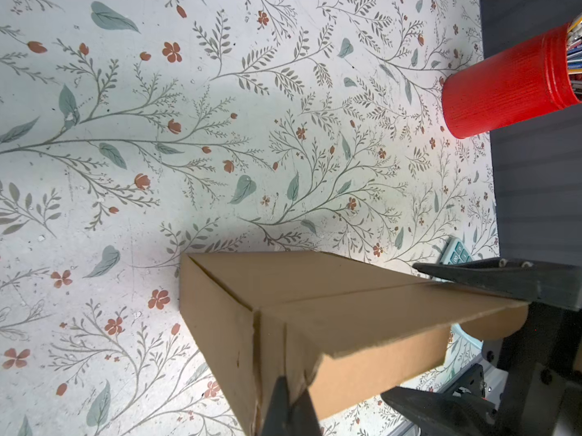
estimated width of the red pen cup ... 9.9cm.
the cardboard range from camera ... 10.1cm.
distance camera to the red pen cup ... 38.4cm.
